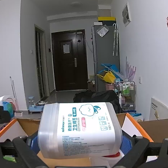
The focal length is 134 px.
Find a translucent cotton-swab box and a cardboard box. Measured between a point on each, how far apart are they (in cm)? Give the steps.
Translucent cotton-swab box: pixel (80, 128), depth ≈ 11.5 cm
Cardboard box: pixel (23, 127), depth ≈ 36.5 cm
Gap across the image ≈ 18.1 cm
Depth gap = 36.5 - 11.5 = 25.0 cm
Total distance = √(gap across the image² + depth gap²) = √(18.1² + 25.0²) = 30.9 cm
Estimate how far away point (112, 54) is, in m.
2.671
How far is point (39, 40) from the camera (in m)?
3.543
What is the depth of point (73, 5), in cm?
313.6
